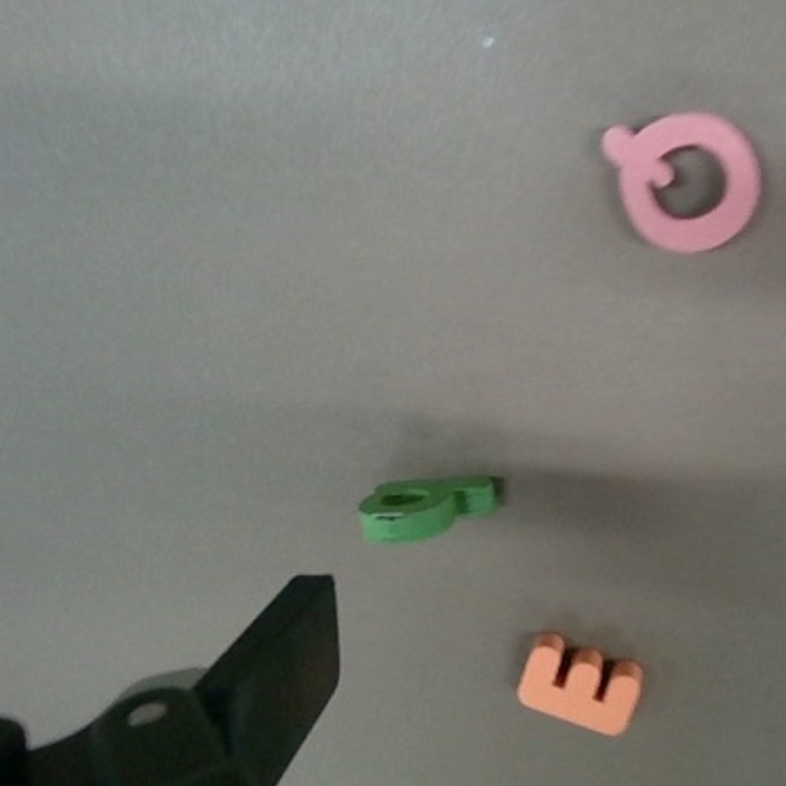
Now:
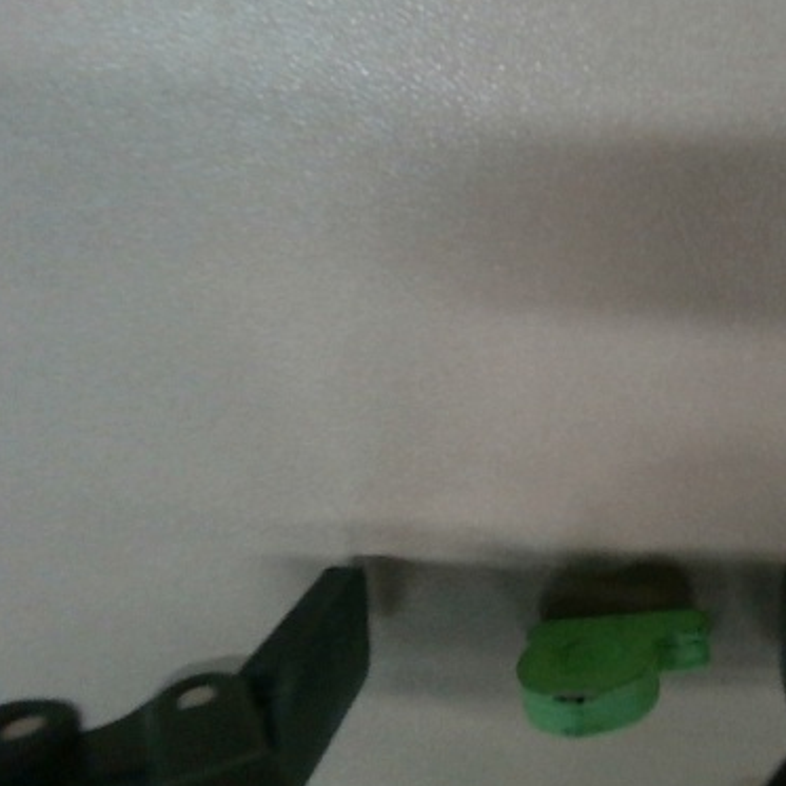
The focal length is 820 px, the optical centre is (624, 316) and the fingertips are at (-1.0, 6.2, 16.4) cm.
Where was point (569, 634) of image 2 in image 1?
[400, 486]
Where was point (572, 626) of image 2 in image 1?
[404, 483]
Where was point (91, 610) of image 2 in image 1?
[87, 468]
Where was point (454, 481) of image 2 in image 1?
[329, 382]
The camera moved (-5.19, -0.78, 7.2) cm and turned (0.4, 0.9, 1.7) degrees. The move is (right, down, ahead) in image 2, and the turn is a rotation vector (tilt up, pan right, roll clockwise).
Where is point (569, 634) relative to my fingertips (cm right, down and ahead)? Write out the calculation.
In image 1: (400, 486)
Lens distortion: small
Corrected for the turn = (400, 486) rotated by (-0.4, -0.9, -1.7) degrees = (391, 500)
Shift in x = 391 - 569 = -178 px
Pixels from centre = 391 - 624 = -233 px
Depth = (focal length * move right - pixels from centre * move ahead) / shift = (820 * (-5.19) - (-233) * 7.2) / (-178) = (-4255.8 - (-1677.6)) / (-178) = -2578.2 / (-178) = 14.5 cm
Right of the camera = (x - centre x) * depth / focal length = (569 - 624) * 14.5 / 820 = -1.0 cm
Down from the camera = (y - centre y) * depth / focal length = (634 - 316) * 14.5 / 820 = 5.6 cm
Offset = (right, down, depth) - fingertips = (-1.0, 5.6, 14.5) - (-1.0, 6.2, 16.4) = (0.0, -0.6, -1.9) cm
Between the fingers? yes
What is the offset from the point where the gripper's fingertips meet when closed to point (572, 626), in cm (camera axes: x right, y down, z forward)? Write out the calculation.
In image 1: (404, 483)
Lens distortion: small
Corrected for the turn = (404, 483) rotated by (-0.4, -0.9, -1.7) degrees = (395, 496)
Shift in x = 395 - 572 = -177 px
Pixels from centre = 395 - 624 = -229 px
Depth = (focal length * move right - pixels from centre * move ahead) / shift = (820 * (-5.19) - (-229) * 7.2) / (-177) = (-4255.8 - (-1648.8)) / (-177) = -2607 / (-177) = 14.7 cm
Right of the camera = (x - centre x) * depth / focal length = (572 - 624) * 14.7 / 820 = -0.9 cm
Down from the camera = (y - centre y) * depth / focal length = (626 - 316) * 14.7 / 820 = 5.6 cm
Offset = (right, down, depth) - fingertips = (-0.9, 5.6, 14.7) - (-1.0, 6.2, 16.4) = (0.1, -0.6, -1.7) cm
Between the fingers? yes
